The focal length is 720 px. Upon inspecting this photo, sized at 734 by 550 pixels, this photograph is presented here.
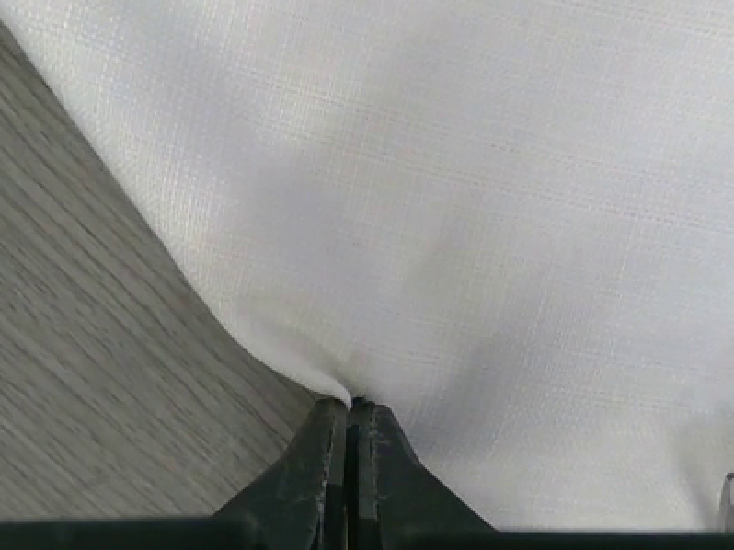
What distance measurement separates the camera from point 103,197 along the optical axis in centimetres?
14.6

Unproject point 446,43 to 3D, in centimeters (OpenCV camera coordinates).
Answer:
(1.5, -4.4, 14.2)

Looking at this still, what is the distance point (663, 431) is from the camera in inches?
5.89

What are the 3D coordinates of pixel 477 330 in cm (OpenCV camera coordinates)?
(2.2, 1.1, 14.6)

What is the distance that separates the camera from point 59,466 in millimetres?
149

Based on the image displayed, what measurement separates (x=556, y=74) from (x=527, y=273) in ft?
0.126

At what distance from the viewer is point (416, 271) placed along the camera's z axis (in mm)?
146

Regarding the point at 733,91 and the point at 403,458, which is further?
the point at 733,91

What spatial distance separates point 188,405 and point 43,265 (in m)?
0.041

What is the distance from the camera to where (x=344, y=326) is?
0.485 ft

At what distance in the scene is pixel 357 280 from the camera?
147 millimetres

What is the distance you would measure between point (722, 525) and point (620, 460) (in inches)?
1.09

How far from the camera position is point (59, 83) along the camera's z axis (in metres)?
0.141

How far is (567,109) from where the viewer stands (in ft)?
0.467

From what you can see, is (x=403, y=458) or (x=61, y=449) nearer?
(x=403, y=458)

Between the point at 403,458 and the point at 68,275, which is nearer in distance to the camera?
the point at 403,458

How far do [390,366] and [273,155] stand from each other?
0.159 ft

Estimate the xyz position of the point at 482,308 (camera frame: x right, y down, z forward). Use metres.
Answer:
(0.023, 0.007, 0.146)

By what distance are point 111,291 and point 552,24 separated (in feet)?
0.333

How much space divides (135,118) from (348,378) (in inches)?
2.61

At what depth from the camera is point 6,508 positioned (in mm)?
150
